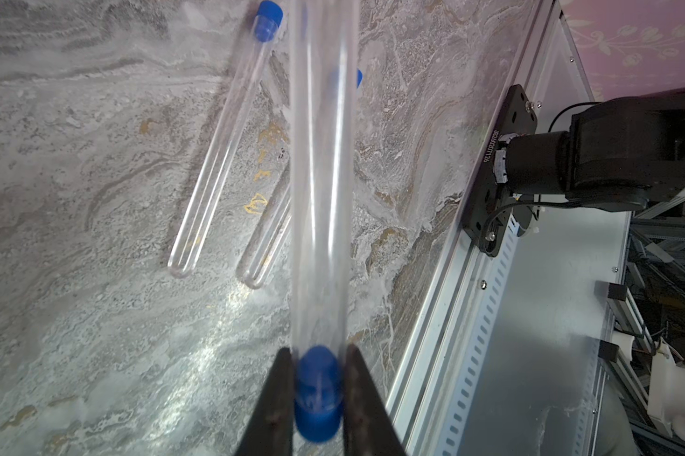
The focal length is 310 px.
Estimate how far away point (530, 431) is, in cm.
41.8
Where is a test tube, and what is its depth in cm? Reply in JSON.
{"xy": [255, 46], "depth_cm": 20.1}
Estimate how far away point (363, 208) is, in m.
0.25
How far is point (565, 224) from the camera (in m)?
0.50
